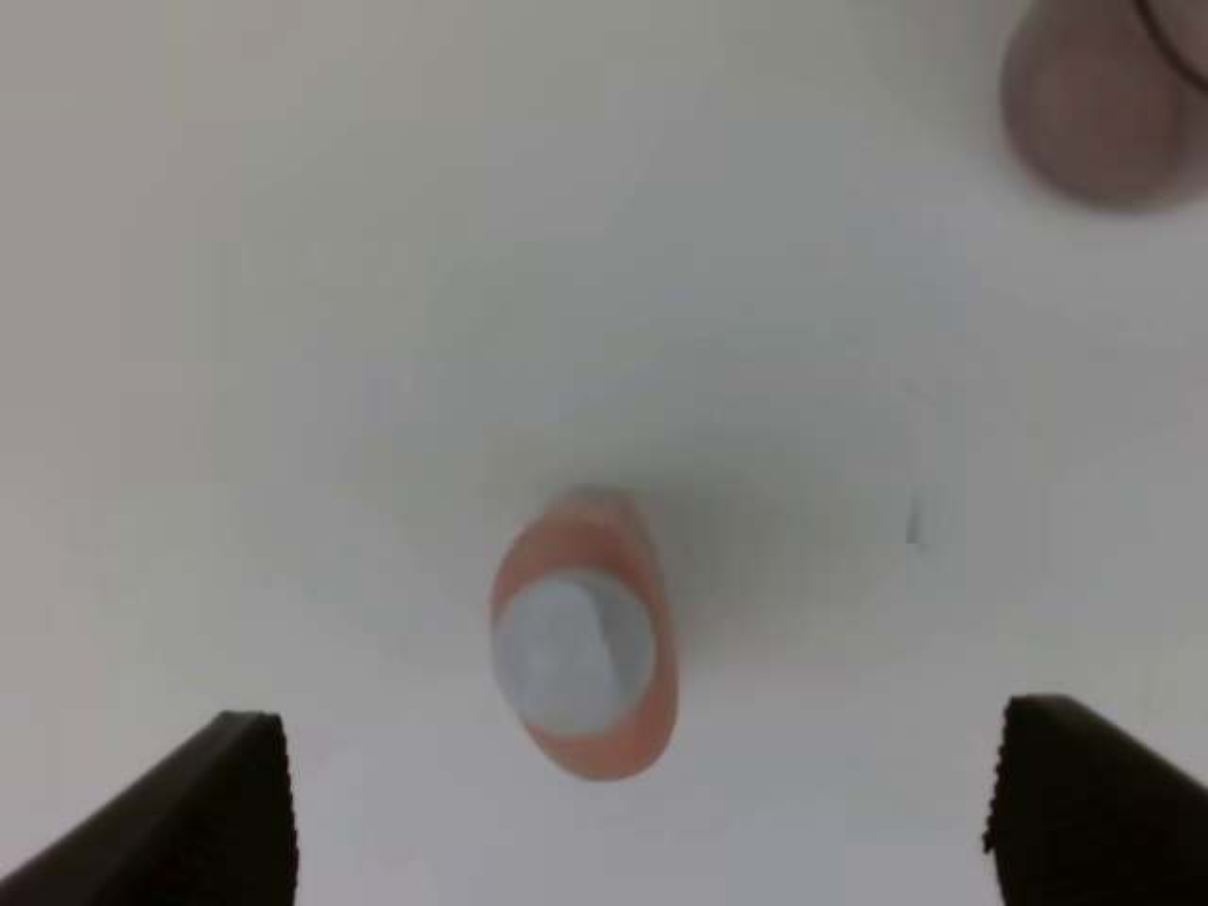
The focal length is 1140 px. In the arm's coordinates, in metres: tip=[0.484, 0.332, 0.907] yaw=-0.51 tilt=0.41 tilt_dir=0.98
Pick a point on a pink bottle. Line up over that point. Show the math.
Pink bottle: at (580, 621)
Going straight down, the gripper lands at: (620, 641)
Gap right in the picture ≈ -0.006 m
Gap up in the picture ≈ 0.003 m
Picture right, in the arm's axes = (cos(yaw), sin(yaw)) = (cos(-0.51), sin(-0.51)) = (0.873, -0.488)
Picture up, in the arm's axes = (-sin(yaw), cos(yaw)) = (0.488, 0.873)
Move = gap right × picture right + gap up × picture up = -0.006 × (0.873, -0.488) + 0.003 × (0.488, 0.873) = (-0.004, 0.006) m
Goal = tip + move = (0.484, 0.332) + (-0.004, 0.006) = (0.480, 0.338) m
Length of the move = √((-0.004)² + 0.006²) = 0.007 m
Lined up before the move (within 0.02 m)? 0.007 < 0.02, so yes
